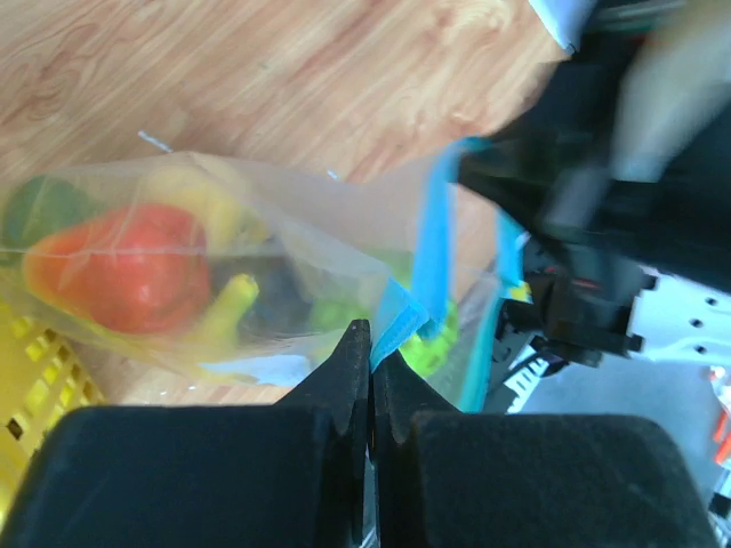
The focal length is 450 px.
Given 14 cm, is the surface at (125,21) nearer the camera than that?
nope

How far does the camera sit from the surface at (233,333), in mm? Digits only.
355

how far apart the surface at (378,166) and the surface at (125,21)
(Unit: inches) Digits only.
8.9

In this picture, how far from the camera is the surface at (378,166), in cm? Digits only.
41.1

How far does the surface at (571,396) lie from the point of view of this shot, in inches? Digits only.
20.5

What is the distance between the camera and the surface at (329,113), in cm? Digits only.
39.1

